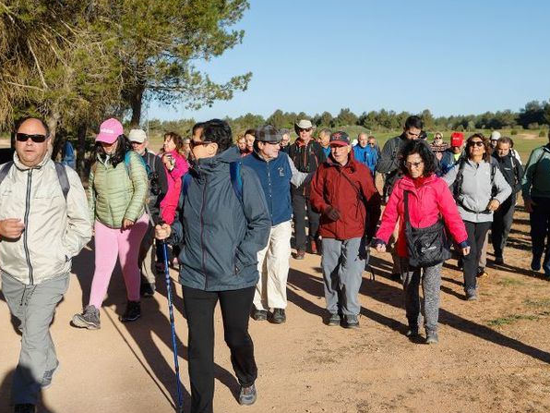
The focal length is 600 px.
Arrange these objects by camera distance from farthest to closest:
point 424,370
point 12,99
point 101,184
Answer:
point 12,99 → point 101,184 → point 424,370

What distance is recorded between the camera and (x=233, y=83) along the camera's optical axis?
21.4 meters

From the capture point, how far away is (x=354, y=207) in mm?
6265

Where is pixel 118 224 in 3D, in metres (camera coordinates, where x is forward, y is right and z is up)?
(6.28, -1.60, -0.18)

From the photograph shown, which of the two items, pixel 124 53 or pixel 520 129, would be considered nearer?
pixel 124 53

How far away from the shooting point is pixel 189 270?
13.5 feet

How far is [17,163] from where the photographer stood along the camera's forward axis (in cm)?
426

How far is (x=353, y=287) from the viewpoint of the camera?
250 inches

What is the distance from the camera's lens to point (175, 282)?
848 centimetres

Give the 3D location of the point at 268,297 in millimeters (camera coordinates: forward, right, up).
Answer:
(6644, -75, -1001)

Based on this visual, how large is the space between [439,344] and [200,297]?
283cm

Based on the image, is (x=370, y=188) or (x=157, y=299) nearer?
(x=370, y=188)

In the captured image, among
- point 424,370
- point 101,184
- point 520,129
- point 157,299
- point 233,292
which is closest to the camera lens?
point 233,292

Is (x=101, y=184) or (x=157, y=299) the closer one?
(x=101, y=184)

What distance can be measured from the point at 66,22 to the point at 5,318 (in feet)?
33.9

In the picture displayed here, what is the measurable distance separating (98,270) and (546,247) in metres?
6.06

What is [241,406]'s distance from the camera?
14.9ft

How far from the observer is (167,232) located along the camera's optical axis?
13.8 ft

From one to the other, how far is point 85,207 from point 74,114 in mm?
11418

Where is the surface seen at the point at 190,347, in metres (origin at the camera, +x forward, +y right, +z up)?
(4.13, -0.57, -0.96)

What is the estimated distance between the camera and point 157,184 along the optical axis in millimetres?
7416

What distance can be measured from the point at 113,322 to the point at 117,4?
37.0ft

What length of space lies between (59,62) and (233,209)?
40.4ft
